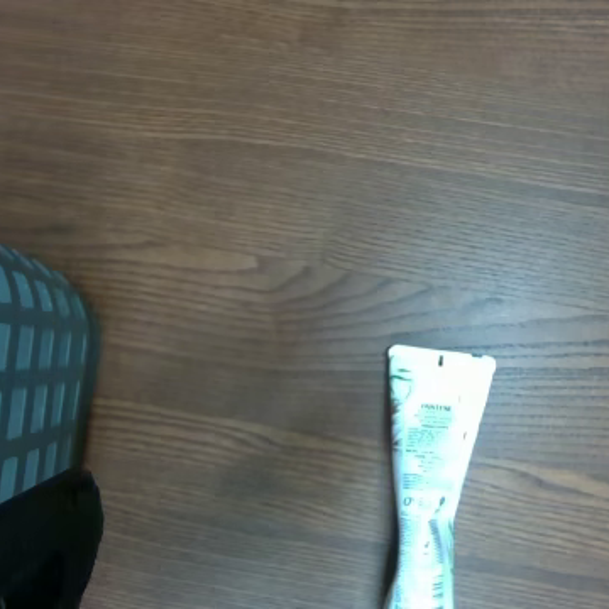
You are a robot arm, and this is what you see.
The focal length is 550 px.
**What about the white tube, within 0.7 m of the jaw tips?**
yep

